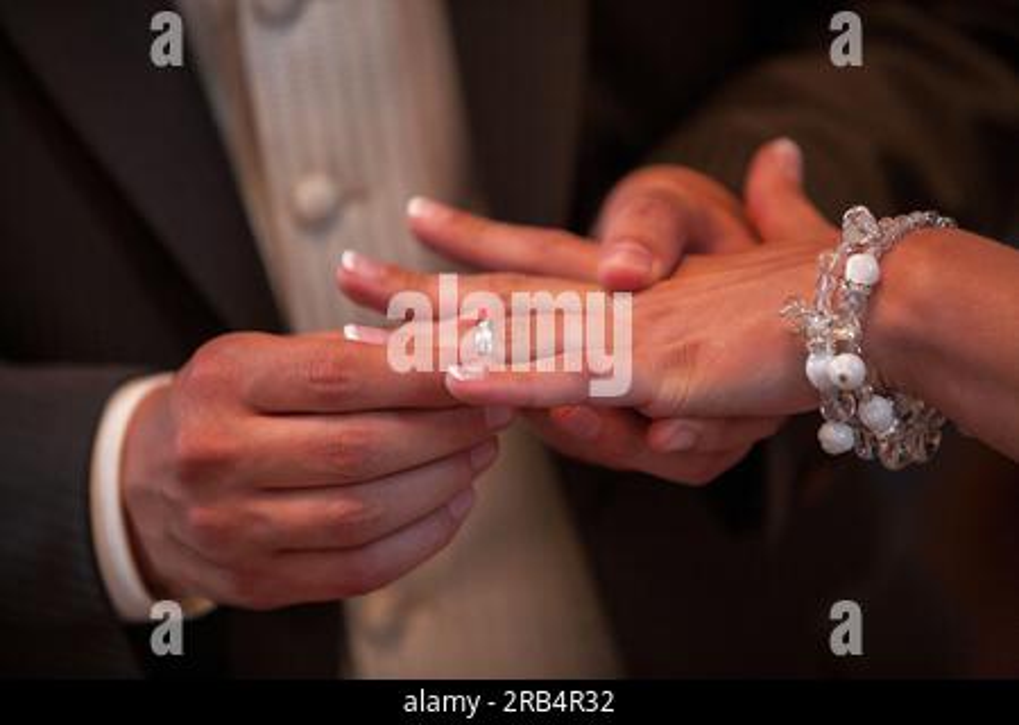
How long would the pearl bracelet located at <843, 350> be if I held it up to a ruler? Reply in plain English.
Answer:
The object referred to as the pearl bracelet located at <843, 350> is roughly 3.1 inches long.
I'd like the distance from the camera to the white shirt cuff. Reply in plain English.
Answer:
The distance from the camera to the white shirt cuff is 24.4 inches.
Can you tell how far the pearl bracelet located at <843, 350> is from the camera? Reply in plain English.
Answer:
The distance between the lens and the pearl bracelet located at <843, 350> is 22.9 inches.
